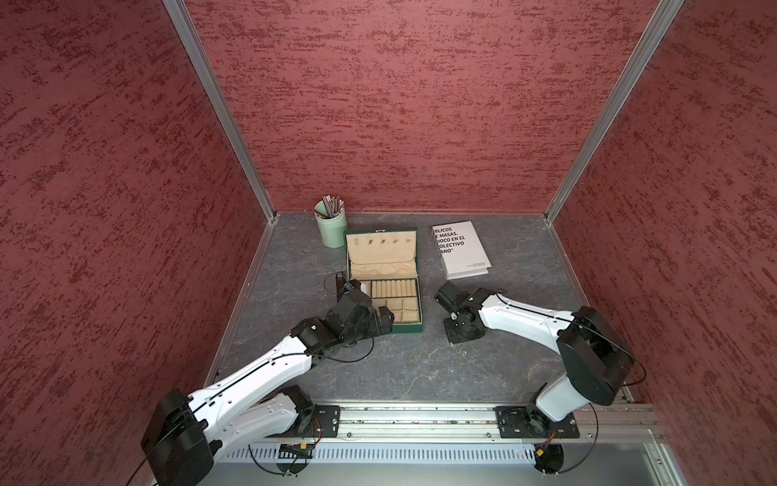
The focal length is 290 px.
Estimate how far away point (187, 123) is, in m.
0.779
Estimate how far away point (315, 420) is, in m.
0.751
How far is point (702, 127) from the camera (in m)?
0.651
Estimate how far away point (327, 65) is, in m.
0.821
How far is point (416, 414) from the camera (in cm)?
77.3
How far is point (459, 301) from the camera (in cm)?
71.4
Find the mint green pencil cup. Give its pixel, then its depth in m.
(333, 230), 1.032 m
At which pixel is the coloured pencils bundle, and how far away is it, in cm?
(333, 205), 106.1 cm
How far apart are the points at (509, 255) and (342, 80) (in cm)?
82.0
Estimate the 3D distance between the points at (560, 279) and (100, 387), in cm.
125.1
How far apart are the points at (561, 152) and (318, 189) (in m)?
0.922
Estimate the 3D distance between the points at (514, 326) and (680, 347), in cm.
47.6
